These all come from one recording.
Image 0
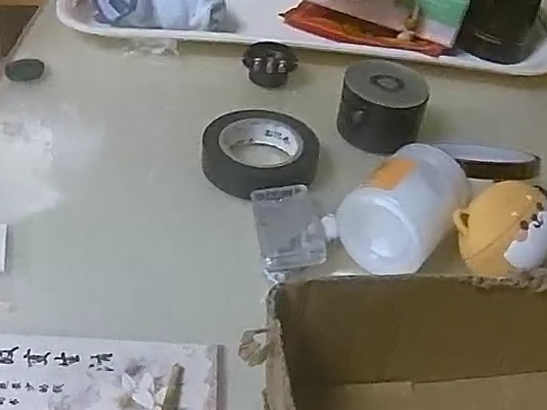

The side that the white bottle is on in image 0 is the right.
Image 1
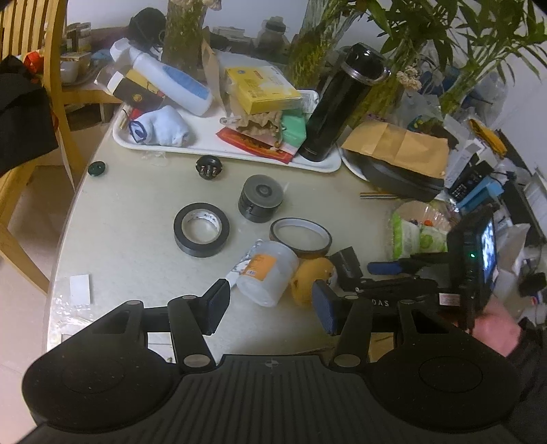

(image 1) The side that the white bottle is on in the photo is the left.
